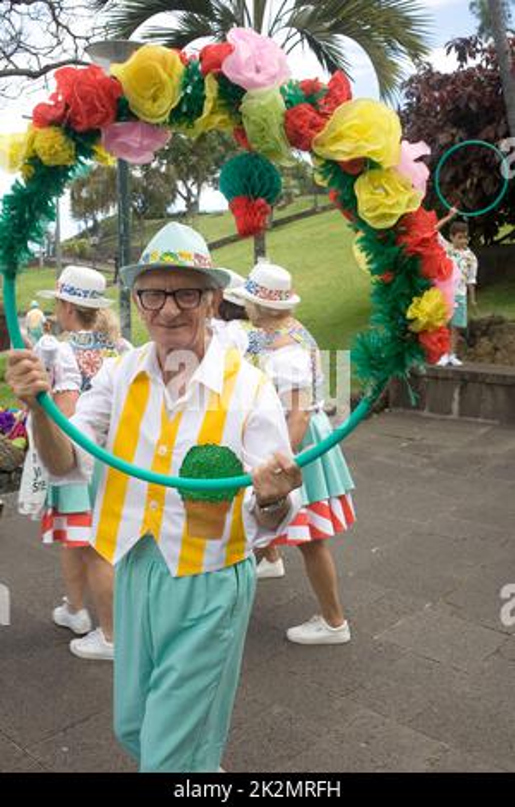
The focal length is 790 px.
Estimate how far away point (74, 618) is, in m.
3.90
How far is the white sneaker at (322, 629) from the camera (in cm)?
377.0
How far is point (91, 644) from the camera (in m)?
3.65
